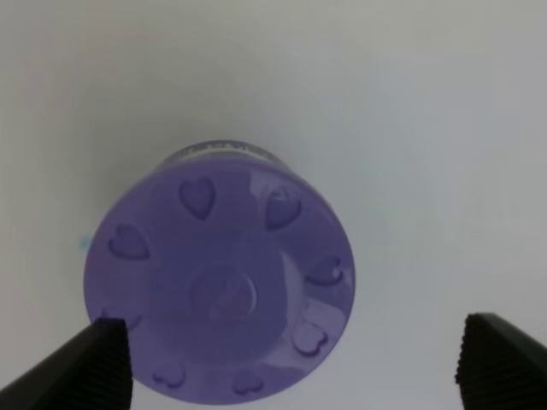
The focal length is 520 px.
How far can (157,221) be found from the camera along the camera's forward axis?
127 mm

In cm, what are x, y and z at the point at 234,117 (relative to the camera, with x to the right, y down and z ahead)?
(-1.5, -3.1, 17.6)

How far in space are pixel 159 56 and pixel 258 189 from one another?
0.226 ft

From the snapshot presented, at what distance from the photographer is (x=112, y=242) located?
0.423 ft

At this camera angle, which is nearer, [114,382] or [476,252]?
[114,382]

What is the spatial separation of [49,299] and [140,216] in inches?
3.35

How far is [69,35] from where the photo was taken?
0.534 feet

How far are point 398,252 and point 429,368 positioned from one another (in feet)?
0.181

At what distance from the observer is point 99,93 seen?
0.169 m

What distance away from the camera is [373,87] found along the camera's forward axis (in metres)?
0.178

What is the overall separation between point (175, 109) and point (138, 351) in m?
0.079

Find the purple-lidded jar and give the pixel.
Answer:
(220,286)

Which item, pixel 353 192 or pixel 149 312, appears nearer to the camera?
pixel 149 312

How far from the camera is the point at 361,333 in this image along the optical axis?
0.682 feet

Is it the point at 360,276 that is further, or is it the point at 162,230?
the point at 360,276

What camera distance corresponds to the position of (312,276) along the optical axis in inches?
5.32

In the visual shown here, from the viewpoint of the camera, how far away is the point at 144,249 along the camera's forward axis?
129mm

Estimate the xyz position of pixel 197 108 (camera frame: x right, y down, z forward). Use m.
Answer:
(-0.027, -0.034, 0.174)
